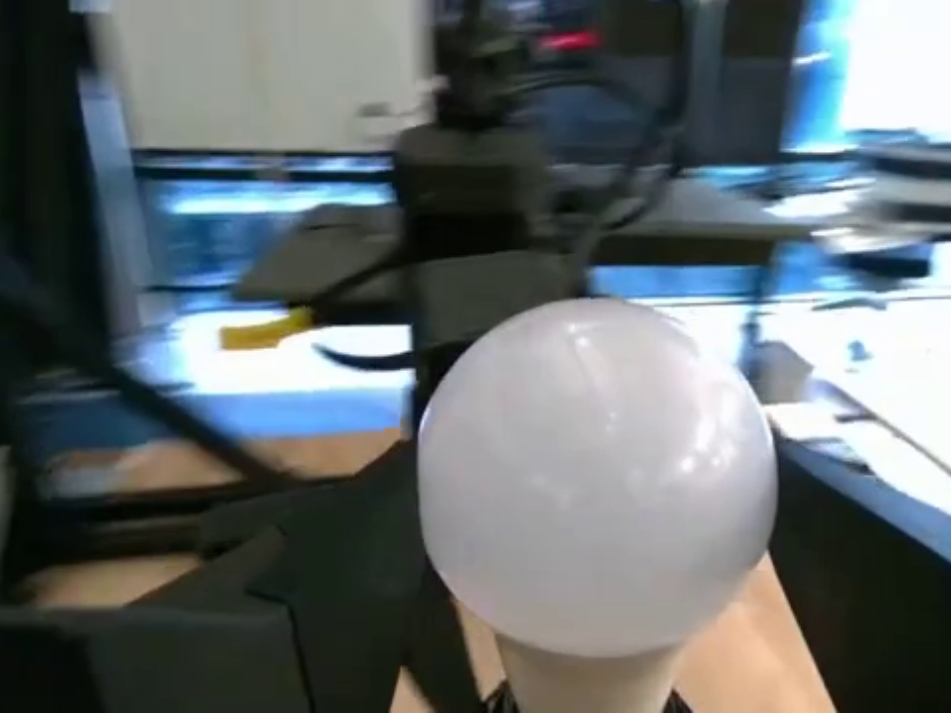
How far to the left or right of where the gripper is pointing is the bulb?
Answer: left: 0.002 meters
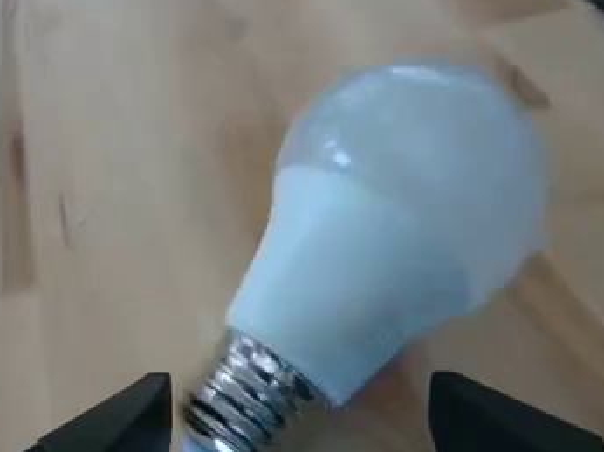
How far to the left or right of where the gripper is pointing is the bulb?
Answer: right: 0.018 meters
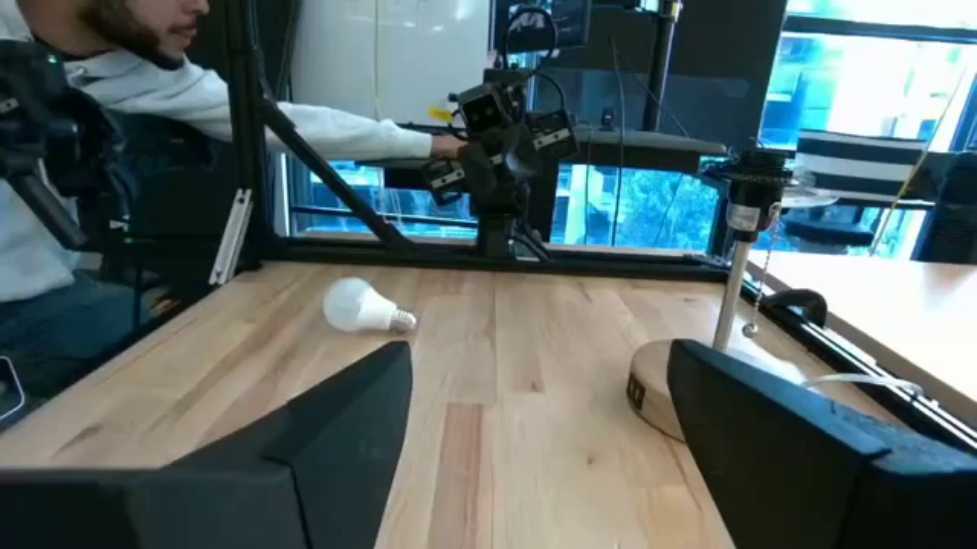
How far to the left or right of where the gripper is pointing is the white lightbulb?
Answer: left: 0.159 meters
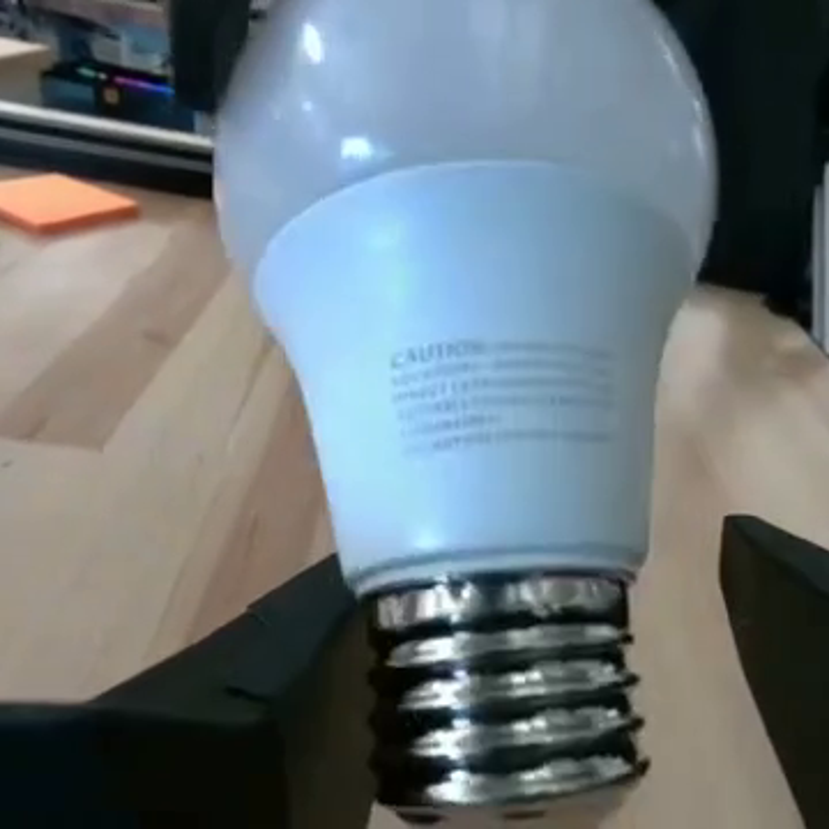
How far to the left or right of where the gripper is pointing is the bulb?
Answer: left: 0.014 meters
